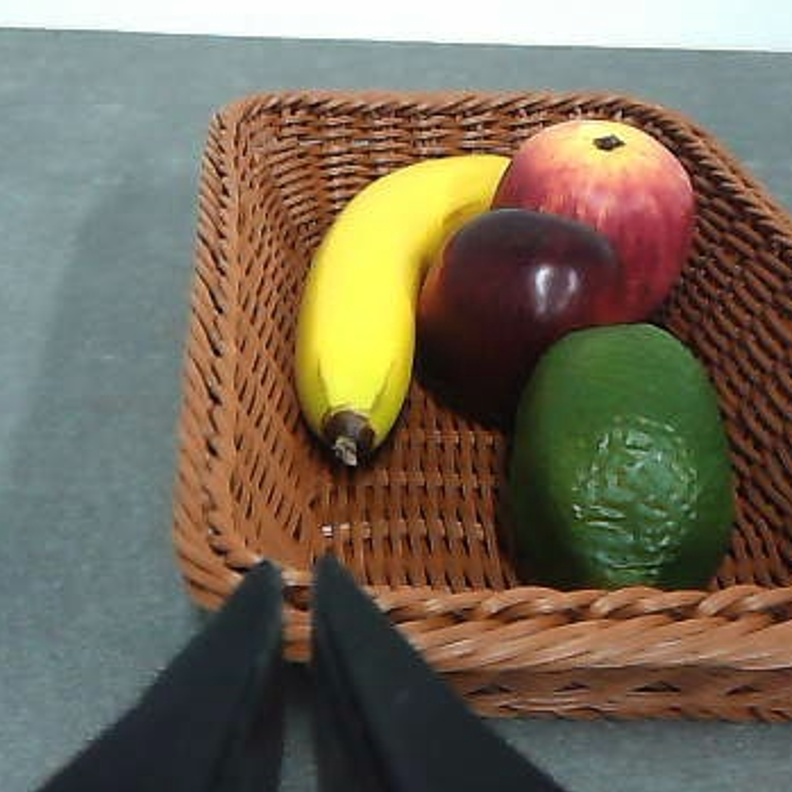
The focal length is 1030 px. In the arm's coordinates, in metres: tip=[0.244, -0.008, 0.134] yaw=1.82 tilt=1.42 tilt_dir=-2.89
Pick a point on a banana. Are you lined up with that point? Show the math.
Banana: at (373, 298)
Spot straight below the gripper: below the image
Gap right in the image ≈ 0.022 m
Gap up in the image ≈ 0.197 m
Image right, in the arm's axes = (cos(yaw), sin(yaw)) = (cos(1.82), sin(1.82)) = (-0.247, 0.969)
Image up, in the arm's axes = (-sin(yaw), cos(yaw)) = (-0.969, -0.247)
Move = gap right × image right + gap up × image up = 0.022 × (-0.247, 0.969) + 0.197 × (-0.969, -0.247) = (-0.196, -0.027) m
New position = tip + move = (0.244, -0.008) + (-0.196, -0.027) = (0.048, -0.035) m
Distance to move = √((-0.196)² + (-0.027)²) = 0.198 m
Lined up (within 0.02 m)? 0.198 ≥ 0.02, so no
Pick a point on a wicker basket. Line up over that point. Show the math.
Wicker basket: at (239, 366)
Spot straight below the gripper: below the image
Gap right in the image ≈ -0.017 m
Gap up in the image ≈ 0.141 m
Image right, in the arm's axes = (cos(yaw), sin(yaw)) = (cos(1.82), sin(1.82)) = (-0.247, 0.969)
Image up, in the arm's axes = (-sin(yaw), cos(yaw)) = (-0.969, -0.247)
Move = gap right × image right + gap up × image up = -0.017 × (-0.247, 0.969) + 0.141 × (-0.969, -0.247) = (-0.132, -0.051) m
New position = tip + move = (0.244, -0.008) + (-0.132, -0.051) = (0.112, -0.059) m
Distance to move = √((-0.132)² + (-0.051)²) = 0.142 m
Lined up to begin with (within 0.02 m)? 0.142 ≥ 0.02, so no
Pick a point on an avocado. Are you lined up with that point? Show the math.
Avocado: at (620, 459)
Spot straight below the gripper: below the image
Gap right in the image ≈ 0.076 m
Gap up in the image ≈ 0.107 m
Image right, in the arm's axes = (cos(yaw), sin(yaw)) = (cos(1.82), sin(1.82)) = (-0.247, 0.969)
Image up, in the arm's axes = (-sin(yaw), cos(yaw)) = (-0.969, -0.247)
Move = gap right × image right + gap up × image up = 0.076 × (-0.247, 0.969) + 0.107 × (-0.969, -0.247) = (-0.122, 0.047) m
New position = tip + move = (0.244, -0.008) + (-0.122, 0.047) = (0.122, 0.039) m
Distance to move = √((-0.122)² + 0.047²) = 0.131 m
Lined up (within 0.02 m)? 0.131 ≥ 0.02, so no
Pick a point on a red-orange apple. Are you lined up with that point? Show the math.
Red-orange apple: at (604, 198)
Spot straight below the gripper: below the image
Gap right in the image ≈ 0.099 m
Gap up in the image ≈ 0.227 m
Image right, in the arm's axes = (cos(yaw), sin(yaw)) = (cos(1.82), sin(1.82)) = (-0.247, 0.969)
Image up, in the arm's axes = (-sin(yaw), cos(yaw)) = (-0.969, -0.247)
Move = gap right × image right + gap up × image up = 0.099 × (-0.247, 0.969) + 0.227 × (-0.969, -0.247) = (-0.244, 0.040) m
New position = tip + move = (0.244, -0.008) + (-0.244, 0.040) = (0.000, 0.032) m
Distance to move = √((-0.244)² + 0.040²) = 0.247 m
Lined up (within 0.02 m)? 0.247 ≥ 0.02, so no
